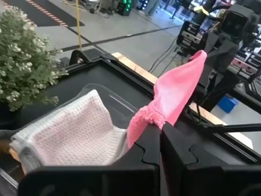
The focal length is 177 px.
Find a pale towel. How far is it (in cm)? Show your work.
Pixel: (74, 138)
Edge pixels: (23, 171), (111, 120)
Span in the image = sqrt((111 - 23)^2 + (171 - 120)^2) = 102 px
Real span ≈ 19.1 cm
Depth = focal length * real span / span in the image = 177 * 19.1 / 102 = 33.1 cm
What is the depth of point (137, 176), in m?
0.035
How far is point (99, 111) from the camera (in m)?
0.392
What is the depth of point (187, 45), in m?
0.400
